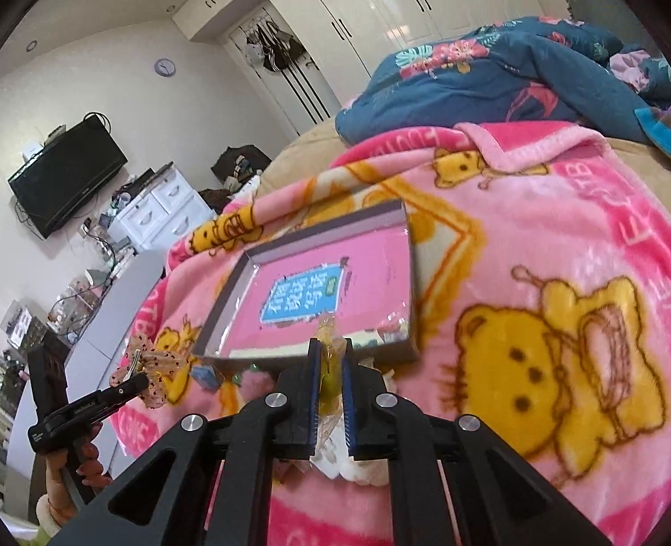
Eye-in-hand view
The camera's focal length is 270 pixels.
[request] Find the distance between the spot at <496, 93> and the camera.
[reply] ~385 mm
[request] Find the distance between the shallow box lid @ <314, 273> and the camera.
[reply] ~394 mm
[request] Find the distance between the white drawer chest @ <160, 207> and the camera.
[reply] ~1324 mm
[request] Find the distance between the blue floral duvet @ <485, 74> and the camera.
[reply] ~366 mm
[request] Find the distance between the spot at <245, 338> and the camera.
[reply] ~367 mm
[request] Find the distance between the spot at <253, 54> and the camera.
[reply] ~2341 mm
